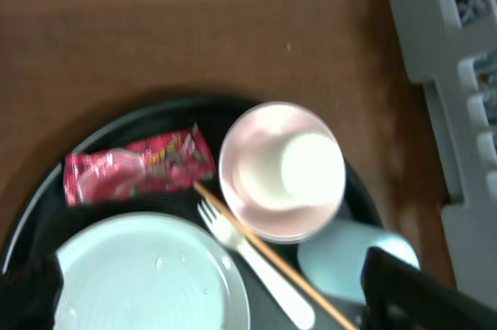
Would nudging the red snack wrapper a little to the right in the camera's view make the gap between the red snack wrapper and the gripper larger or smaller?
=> smaller
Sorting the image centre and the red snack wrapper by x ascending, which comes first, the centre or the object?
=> the object
